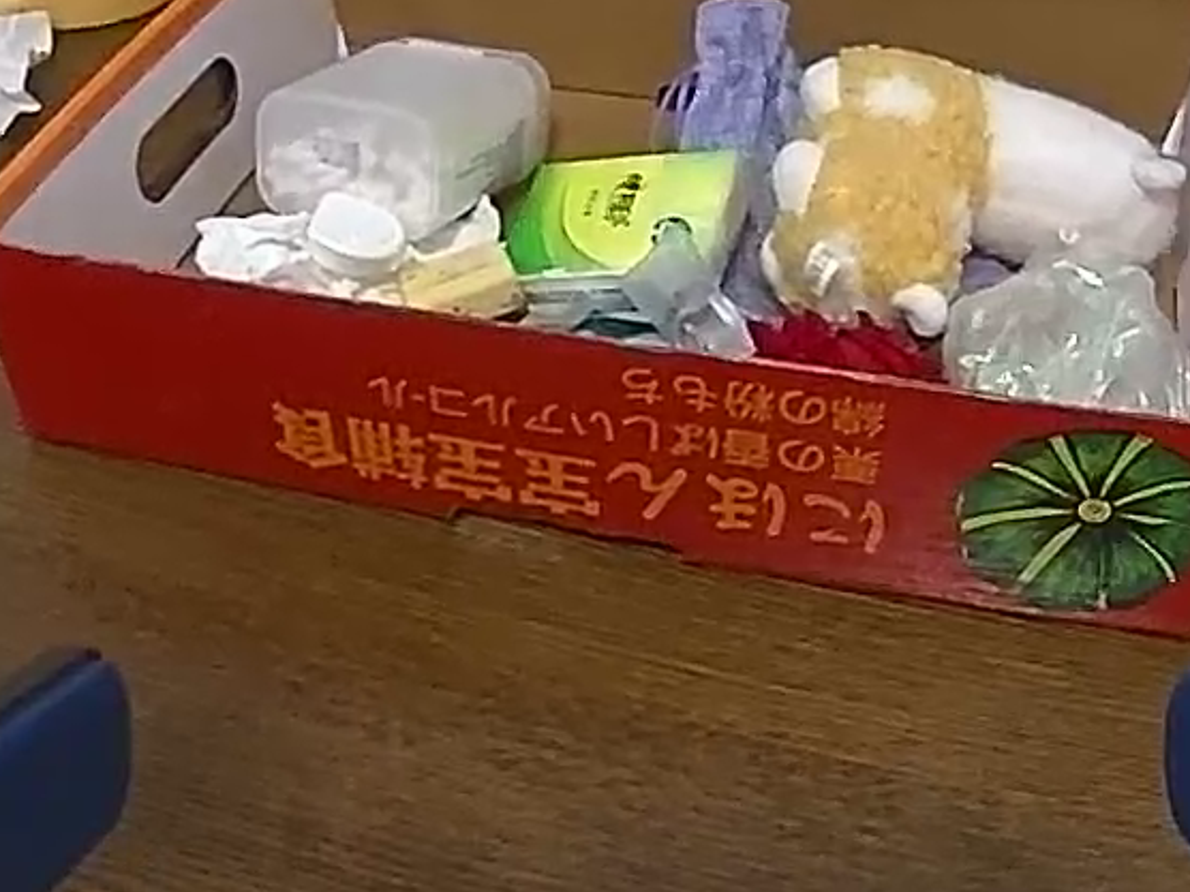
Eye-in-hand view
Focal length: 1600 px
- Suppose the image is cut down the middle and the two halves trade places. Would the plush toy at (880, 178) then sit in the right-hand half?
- No
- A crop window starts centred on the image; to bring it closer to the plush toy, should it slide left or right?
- Right
